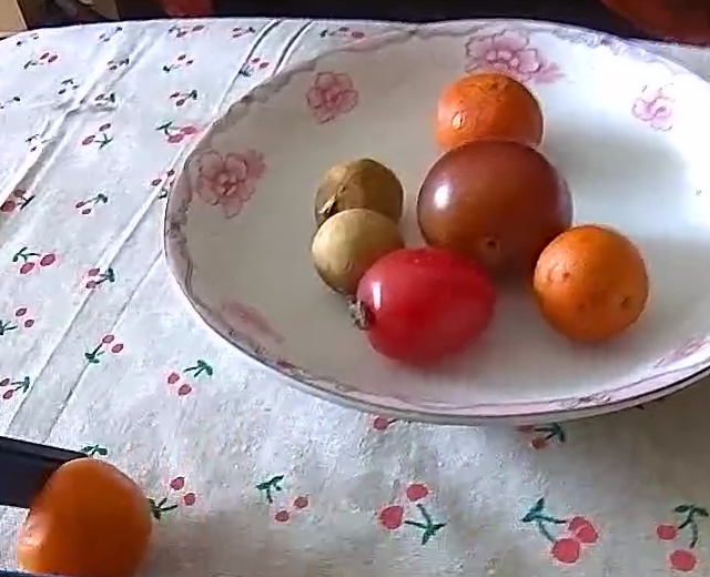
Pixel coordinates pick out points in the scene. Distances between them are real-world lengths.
| the point at (229, 375) to the point at (355, 431) straight line | 4 centimetres |
| depth reading for the point at (229, 375) | 23 centimetres |
| Distance (the point at (619, 516), the point at (707, 292)) | 7 centimetres |
| depth to the point at (707, 292) | 21 centimetres |
| true distance the point at (492, 228) to the point at (574, 370) | 4 centimetres |
| the point at (492, 228) camera distance | 21 centimetres |
